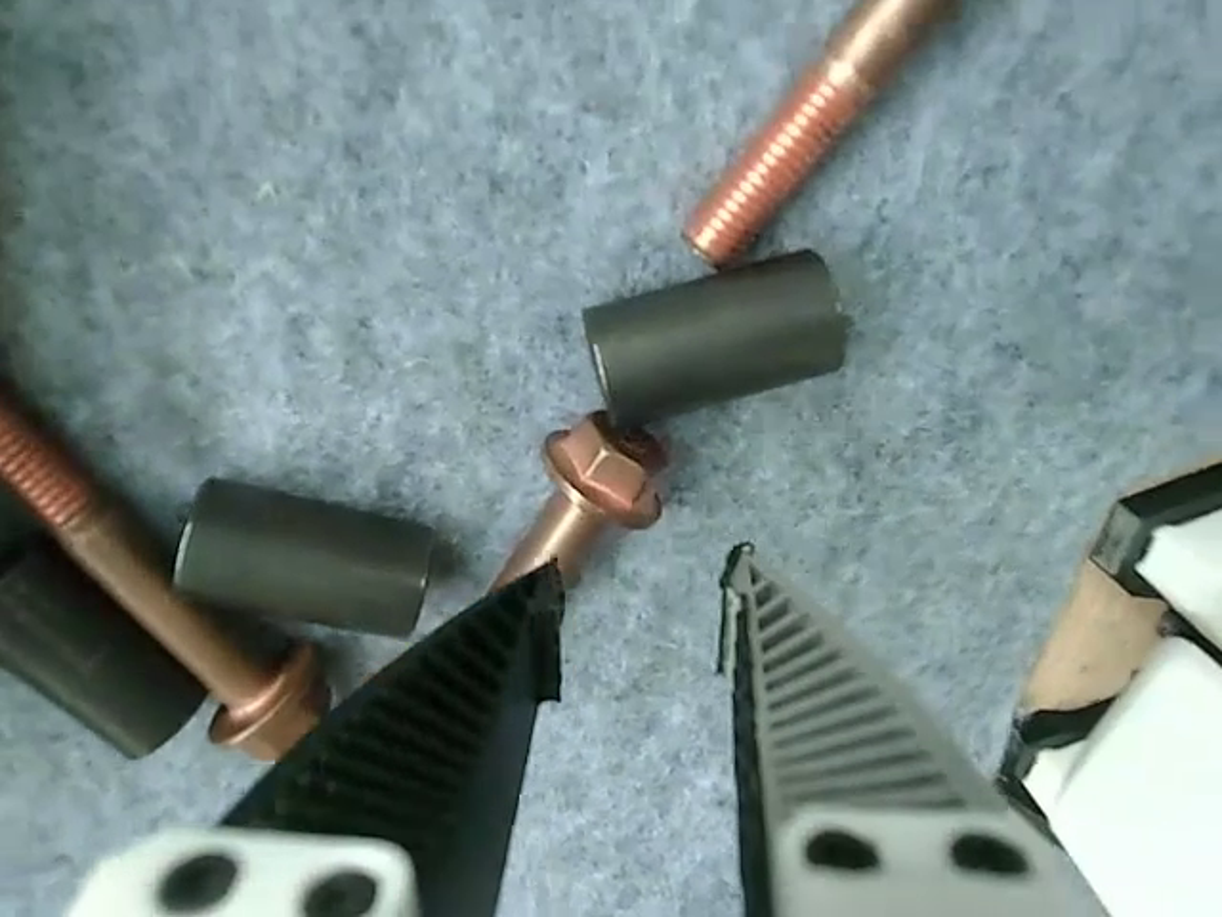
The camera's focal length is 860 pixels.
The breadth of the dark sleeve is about 2 centimetres.
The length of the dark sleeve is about 3 centimetres.
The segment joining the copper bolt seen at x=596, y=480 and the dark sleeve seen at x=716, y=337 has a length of 3 centimetres.
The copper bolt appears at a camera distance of 12 centimetres.
